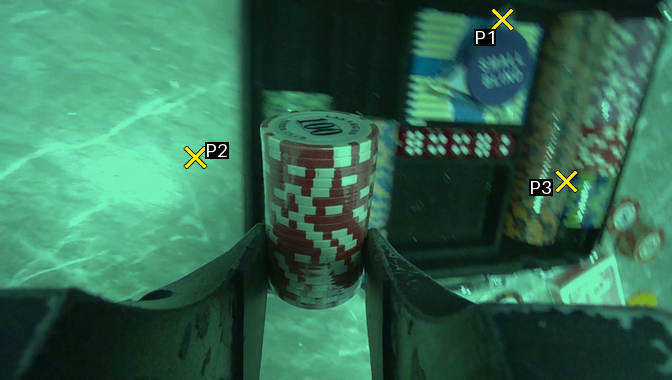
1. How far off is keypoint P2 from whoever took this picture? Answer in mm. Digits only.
225
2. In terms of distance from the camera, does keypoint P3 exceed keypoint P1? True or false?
True
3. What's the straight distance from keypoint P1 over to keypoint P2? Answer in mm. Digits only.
215
